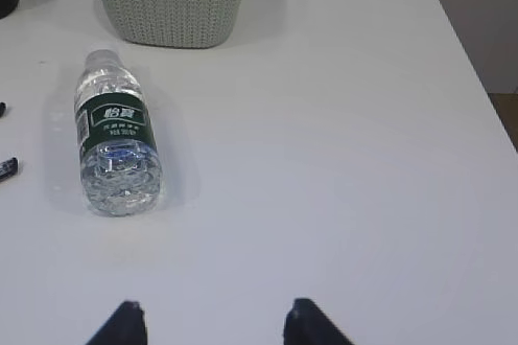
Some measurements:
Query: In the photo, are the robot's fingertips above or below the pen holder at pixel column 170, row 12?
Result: below
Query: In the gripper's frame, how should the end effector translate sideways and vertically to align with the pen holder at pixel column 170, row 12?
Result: left 3.3 cm and up 4.0 cm
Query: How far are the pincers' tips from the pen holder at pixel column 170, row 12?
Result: 43.2 cm
